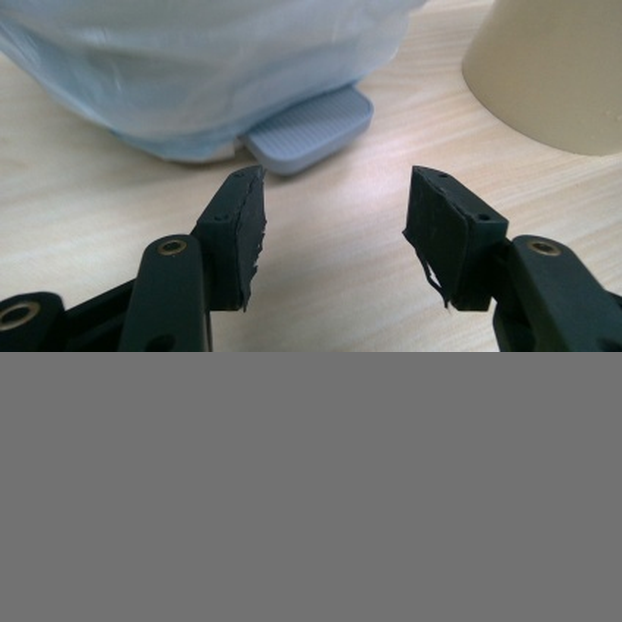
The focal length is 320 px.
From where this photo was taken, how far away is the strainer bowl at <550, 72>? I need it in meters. 0.189 metres.
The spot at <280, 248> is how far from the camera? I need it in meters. 0.151 metres.
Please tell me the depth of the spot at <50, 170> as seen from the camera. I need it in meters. 0.158 metres.
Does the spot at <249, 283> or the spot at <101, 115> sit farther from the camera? The spot at <101, 115>.
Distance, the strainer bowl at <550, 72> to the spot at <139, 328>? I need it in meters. 0.236 metres.
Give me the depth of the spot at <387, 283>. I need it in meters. 0.147 metres.
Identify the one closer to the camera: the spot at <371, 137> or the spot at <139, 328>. The spot at <139, 328>.
